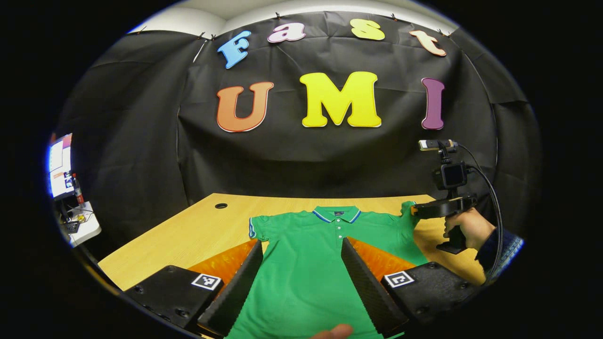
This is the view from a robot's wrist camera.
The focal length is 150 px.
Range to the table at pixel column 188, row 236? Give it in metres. 0.326
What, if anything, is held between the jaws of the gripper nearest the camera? Nothing appears to be held between its open jaws.
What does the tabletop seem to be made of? It seems to be made of light-coloured wood or a wood-look laminate.
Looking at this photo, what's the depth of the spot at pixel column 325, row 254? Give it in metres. 0.301
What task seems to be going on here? Someone seems to be handling or folding a polo shirt with hand-held grippers.
